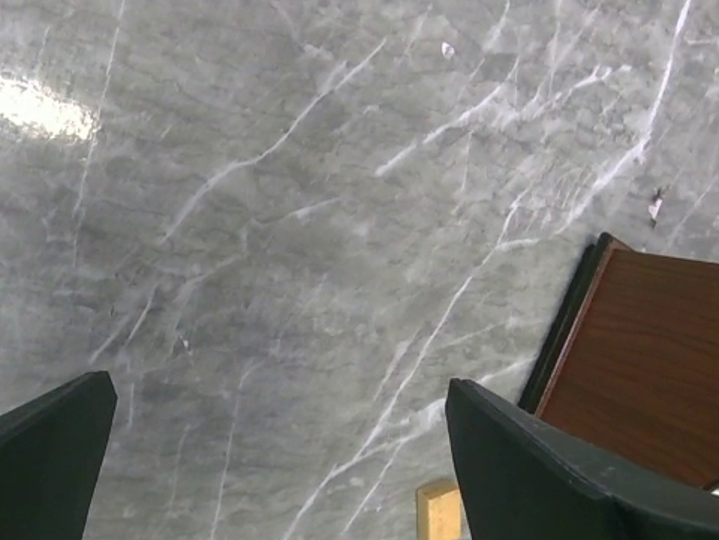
How far am I from the dark brown wooden organiser at 658,368, measured at the fingertips? No need to be exact.
Answer:
Roughly 22 cm.
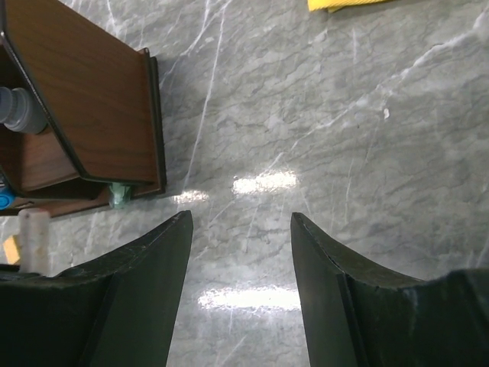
How far am I from the dark brown wooden organiser at 94,87, measured at the fingertips? No need to be exact.
Answer:
Roughly 17 cm.
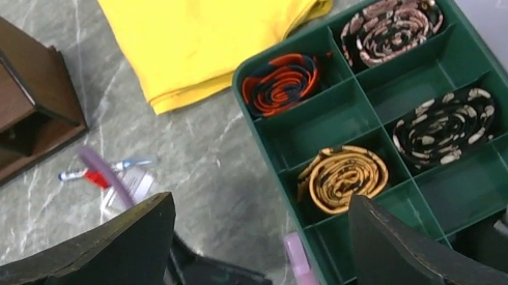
How far am I from the tray at 356,107, measured at the fingertips? No need to be exact.
Answer:
Roughly 35 cm.
